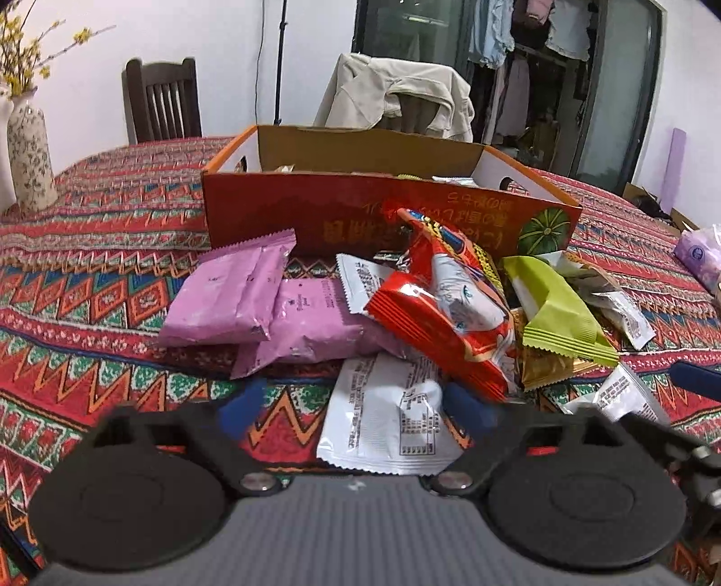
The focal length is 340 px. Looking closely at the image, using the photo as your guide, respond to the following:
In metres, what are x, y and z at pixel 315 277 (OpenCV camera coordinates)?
(-0.031, -0.017, 0.243)

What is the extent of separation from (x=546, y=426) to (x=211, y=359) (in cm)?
16.3

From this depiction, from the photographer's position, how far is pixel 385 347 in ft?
0.550

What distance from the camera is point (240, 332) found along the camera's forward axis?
0.155 meters

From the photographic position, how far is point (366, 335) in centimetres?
16.7

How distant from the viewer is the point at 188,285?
18.8cm

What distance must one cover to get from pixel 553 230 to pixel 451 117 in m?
1.000

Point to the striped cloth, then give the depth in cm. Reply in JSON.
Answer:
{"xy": [90, 293], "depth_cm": 19.9}

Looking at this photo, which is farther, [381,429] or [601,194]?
[601,194]

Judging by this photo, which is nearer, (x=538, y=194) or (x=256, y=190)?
(x=256, y=190)

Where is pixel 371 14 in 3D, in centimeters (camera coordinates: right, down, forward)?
(8.1, -162.6, 140.6)

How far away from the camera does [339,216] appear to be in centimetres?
24.1

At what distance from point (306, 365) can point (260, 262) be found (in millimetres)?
66

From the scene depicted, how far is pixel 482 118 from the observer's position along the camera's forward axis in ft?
9.075

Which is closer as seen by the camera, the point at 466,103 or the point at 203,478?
the point at 203,478

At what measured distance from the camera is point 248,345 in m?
0.168

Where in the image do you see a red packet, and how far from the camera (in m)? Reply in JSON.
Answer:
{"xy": [442, 316], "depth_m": 0.142}

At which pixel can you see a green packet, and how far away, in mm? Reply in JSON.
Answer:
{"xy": [559, 316], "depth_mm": 152}

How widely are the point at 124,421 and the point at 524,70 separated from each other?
3727 mm

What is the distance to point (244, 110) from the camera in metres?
1.422
